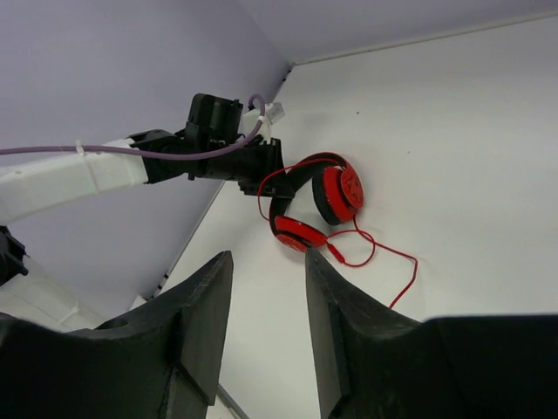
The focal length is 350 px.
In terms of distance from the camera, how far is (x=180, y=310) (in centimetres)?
8.2

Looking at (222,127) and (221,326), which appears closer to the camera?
(221,326)

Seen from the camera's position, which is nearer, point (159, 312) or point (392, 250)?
point (159, 312)

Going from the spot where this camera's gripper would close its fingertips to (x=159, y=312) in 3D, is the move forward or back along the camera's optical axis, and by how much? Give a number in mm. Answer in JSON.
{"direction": "back", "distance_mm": 67}

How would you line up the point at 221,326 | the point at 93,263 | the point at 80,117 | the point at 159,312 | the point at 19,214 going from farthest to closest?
1. the point at 93,263
2. the point at 80,117
3. the point at 19,214
4. the point at 221,326
5. the point at 159,312

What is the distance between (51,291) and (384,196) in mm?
476

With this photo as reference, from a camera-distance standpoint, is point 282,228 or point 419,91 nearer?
point 282,228

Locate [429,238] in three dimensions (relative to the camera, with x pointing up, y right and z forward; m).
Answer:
(-0.034, 0.191, 0.441)

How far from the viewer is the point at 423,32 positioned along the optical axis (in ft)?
2.127

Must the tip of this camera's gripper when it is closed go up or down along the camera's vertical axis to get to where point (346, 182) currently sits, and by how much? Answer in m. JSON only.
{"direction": "up", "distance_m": 0.061}

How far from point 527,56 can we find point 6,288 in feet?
2.434

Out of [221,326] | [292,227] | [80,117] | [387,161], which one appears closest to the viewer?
[221,326]

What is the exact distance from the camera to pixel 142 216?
0.806 m

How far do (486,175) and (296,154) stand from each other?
371mm

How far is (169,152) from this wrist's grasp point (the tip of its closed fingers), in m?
0.363

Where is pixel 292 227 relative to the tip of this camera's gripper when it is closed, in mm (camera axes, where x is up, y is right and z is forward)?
(-3, 22, 352)

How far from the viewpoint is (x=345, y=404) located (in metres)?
0.067

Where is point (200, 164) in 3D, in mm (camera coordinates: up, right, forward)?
(69, -115, 500)

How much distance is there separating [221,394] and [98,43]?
2.262 ft

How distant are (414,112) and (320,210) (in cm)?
23.7

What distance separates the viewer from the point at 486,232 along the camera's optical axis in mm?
400

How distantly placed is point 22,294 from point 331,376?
1.563 ft

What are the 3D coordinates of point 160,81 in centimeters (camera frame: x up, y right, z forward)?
(29.0, -26.6, 76.1)

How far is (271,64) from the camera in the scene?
2.995 feet

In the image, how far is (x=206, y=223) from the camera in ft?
2.671

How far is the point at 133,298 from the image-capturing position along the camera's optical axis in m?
0.838

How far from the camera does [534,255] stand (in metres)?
0.358
